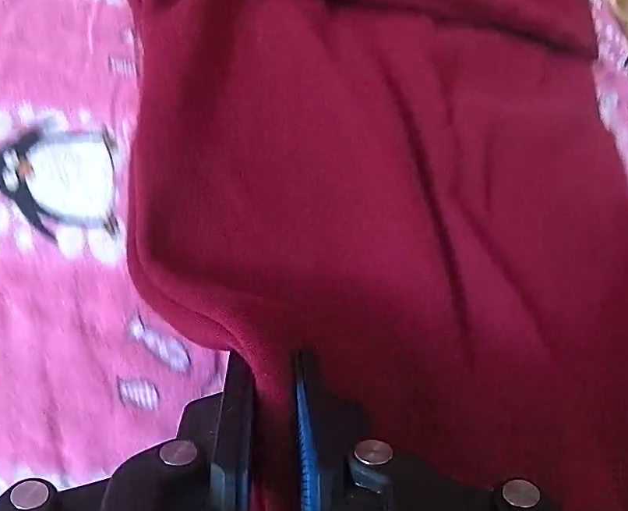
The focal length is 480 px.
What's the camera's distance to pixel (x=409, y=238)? 8 inches
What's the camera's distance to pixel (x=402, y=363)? 7 inches
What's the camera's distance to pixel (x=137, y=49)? 8 inches
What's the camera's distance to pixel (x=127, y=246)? 6 inches
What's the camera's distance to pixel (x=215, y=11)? 8 inches
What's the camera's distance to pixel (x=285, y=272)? 7 inches
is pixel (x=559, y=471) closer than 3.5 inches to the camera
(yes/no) No
